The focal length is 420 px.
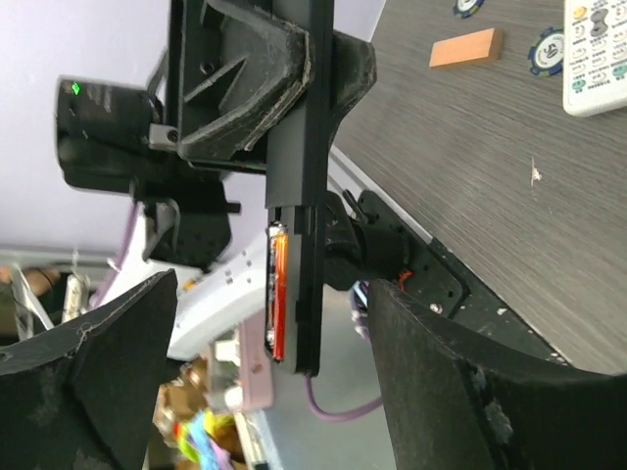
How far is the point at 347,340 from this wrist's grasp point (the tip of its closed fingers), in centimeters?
42.1

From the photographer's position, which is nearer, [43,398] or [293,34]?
[43,398]

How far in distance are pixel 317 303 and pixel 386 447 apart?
16.07 inches

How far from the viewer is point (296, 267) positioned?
13.2cm

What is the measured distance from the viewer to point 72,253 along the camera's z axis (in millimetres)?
640

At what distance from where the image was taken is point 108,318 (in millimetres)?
94

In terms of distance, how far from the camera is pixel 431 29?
47.4cm

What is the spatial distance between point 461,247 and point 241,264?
0.699ft

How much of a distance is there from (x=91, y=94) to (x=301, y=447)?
1.870 feet

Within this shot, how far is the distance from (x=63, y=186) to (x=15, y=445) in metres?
0.64

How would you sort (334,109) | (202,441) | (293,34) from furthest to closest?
(202,441), (334,109), (293,34)

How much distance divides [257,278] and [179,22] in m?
0.26

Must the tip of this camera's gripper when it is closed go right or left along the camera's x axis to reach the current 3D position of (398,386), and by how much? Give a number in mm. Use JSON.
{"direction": "right", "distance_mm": 37}

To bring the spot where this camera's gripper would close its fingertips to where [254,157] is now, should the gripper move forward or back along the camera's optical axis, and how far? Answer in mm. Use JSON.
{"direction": "forward", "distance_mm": 38}

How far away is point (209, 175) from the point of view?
11.76 inches

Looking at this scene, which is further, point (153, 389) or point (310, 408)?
point (310, 408)

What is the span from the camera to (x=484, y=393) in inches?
2.67

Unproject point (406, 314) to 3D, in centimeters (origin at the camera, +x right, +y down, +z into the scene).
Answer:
(2.3, 2.0, 10.7)

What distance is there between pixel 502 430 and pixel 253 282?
1.188ft

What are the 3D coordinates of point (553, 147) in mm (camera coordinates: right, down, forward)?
(185, -68, 344)

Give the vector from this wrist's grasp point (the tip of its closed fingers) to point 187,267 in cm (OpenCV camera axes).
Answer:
(-8.8, 1.0, 19.2)

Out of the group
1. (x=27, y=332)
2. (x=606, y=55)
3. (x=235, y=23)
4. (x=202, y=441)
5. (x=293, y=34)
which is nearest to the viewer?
(x=293, y=34)

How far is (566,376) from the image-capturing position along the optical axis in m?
0.06

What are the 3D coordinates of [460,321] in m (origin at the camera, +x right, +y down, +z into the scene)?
(0.135, 0.080, 0.403)

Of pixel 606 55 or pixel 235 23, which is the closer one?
pixel 235 23

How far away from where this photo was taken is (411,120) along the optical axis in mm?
489

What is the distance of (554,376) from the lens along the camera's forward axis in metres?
0.06
